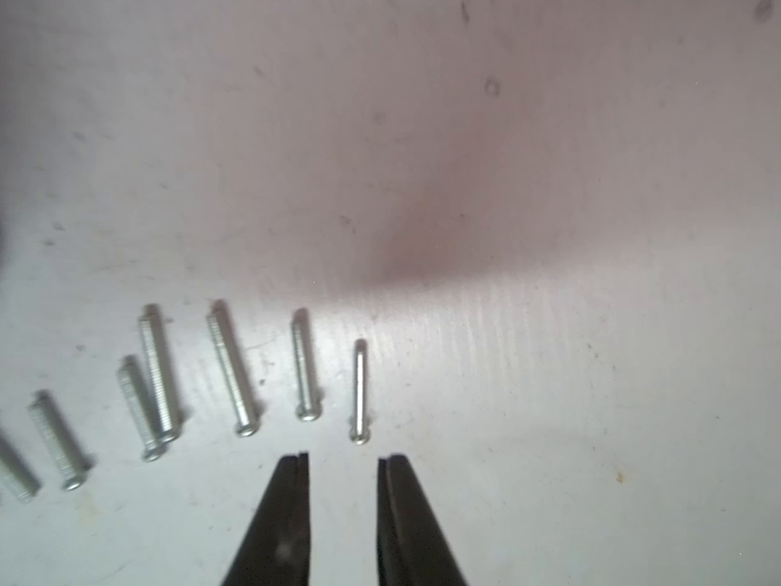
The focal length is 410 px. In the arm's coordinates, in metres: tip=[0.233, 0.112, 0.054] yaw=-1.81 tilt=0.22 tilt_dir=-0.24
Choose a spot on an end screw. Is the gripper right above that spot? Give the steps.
End screw: at (360, 387)
Spot straight below the gripper: (360, 355)
Error right in the image ≈ 0.000 m
Error up in the image ≈ -0.011 m
Image right, in the arm's axes = (cos(yaw), sin(yaw)) = (cos(-1.81), sin(-1.81)) = (-0.237, -0.972)
Image up, in the arm's axes = (-sin(yaw), cos(yaw)) = (0.972, -0.237)
Move = error right × image right + error up × image up = 0.000 × (-0.237, -0.972) + (-0.011) × (0.972, -0.237) = (-0.011, 0.003) m
Goal = tip + move = (0.233, 0.112) + (-0.011, 0.003) = (0.222, 0.115) m
Length of the move = √((-0.011)² + 0.003²) = 0.011 m
Lined up (within 0.02 m)? 0.011 < 0.02, so yes
